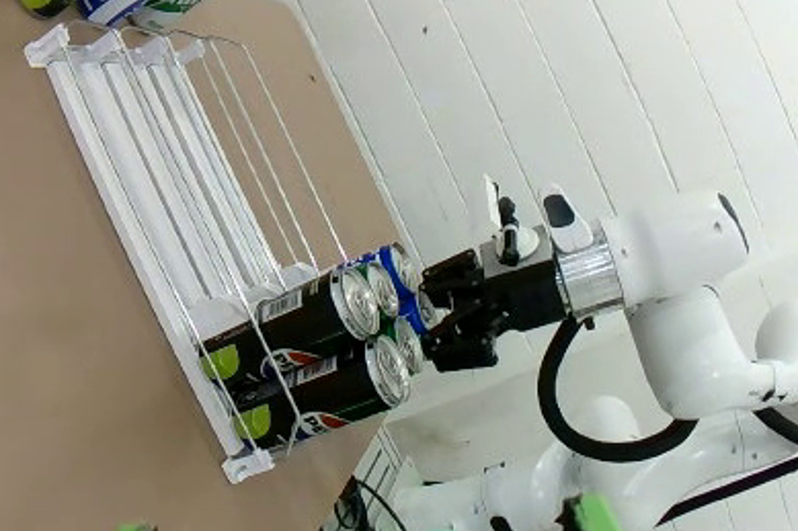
In real life, the black can near (312, 322) is about 140 mm long.
The span of the black can near (312, 322) from edge to edge is 54 mm.
Looking at the white rack and the black can near (312, 322), the one further back is the white rack.
The black can near (312, 322) and the white rack near (189, 230) sit about 170 mm from each other.
